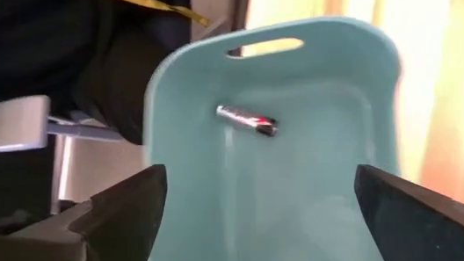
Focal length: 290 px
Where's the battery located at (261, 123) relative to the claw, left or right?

Right for the battery located at (261, 123).

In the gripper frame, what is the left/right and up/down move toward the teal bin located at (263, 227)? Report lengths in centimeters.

It's 1.4 cm right and 10.2 cm down.

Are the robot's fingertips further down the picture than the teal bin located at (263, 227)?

No.

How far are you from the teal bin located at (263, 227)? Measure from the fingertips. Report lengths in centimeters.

14.0 cm, roughly.

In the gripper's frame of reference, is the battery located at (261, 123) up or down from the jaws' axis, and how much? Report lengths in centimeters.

It's 2.2 cm down.

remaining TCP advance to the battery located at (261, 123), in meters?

Roughly 0.127 m ahead of the tips.

